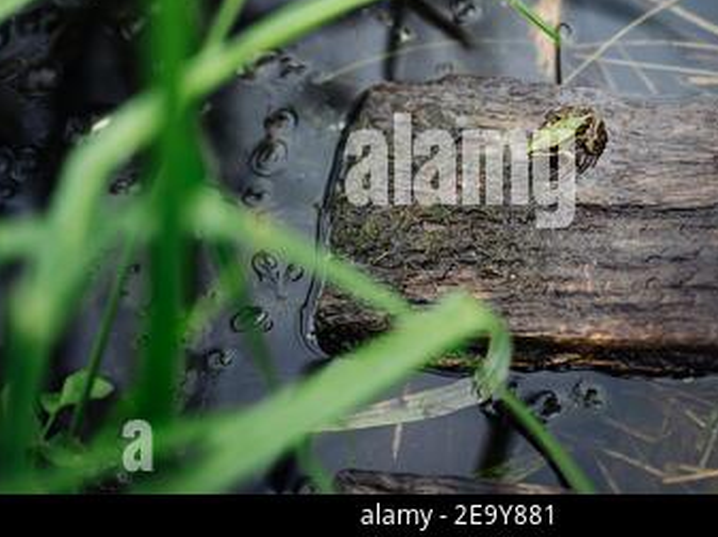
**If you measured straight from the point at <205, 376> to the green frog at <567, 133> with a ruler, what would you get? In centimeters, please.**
about 29.0 centimeters

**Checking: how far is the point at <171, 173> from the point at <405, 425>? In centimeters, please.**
about 31.0 centimeters

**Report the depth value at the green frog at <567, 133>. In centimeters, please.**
about 98.6 centimeters

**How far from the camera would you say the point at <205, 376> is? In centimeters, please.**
about 98.1 centimeters

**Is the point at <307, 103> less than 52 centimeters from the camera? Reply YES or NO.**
NO

